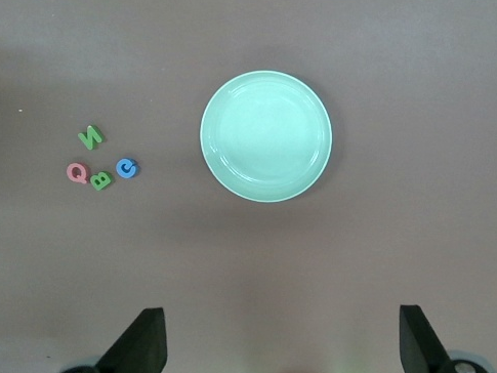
From the image, the width of the mint green plate at (266, 126) is estimated at 7.7 inches.
Judging by eye, the mint green plate at (266, 126) is 24.2 inches from the camera.
